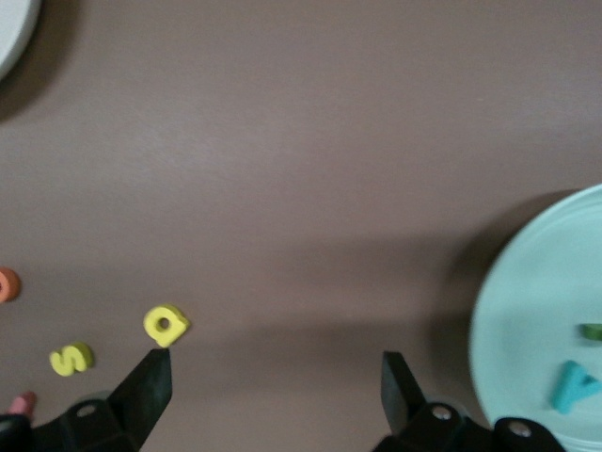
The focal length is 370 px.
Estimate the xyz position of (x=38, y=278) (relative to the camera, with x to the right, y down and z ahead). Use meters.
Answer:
(-0.190, 0.036, 0.258)

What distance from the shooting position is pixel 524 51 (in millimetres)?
226

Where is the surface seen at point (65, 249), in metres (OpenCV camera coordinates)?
(-0.168, 0.015, 0.255)

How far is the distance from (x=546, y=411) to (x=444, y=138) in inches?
7.67

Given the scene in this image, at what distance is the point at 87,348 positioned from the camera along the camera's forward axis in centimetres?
26.0

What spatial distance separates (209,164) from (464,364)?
22.0 centimetres

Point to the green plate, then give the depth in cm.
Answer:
(527,312), 23.5 cm

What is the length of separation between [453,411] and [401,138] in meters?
0.172

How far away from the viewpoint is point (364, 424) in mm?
255

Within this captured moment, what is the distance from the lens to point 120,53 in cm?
24.0

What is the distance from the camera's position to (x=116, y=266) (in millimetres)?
254

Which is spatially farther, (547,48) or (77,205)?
(77,205)

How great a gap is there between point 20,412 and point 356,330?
0.816 feet

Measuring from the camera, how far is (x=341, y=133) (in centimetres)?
23.7

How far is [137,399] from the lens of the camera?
0.394ft

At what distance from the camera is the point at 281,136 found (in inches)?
9.42
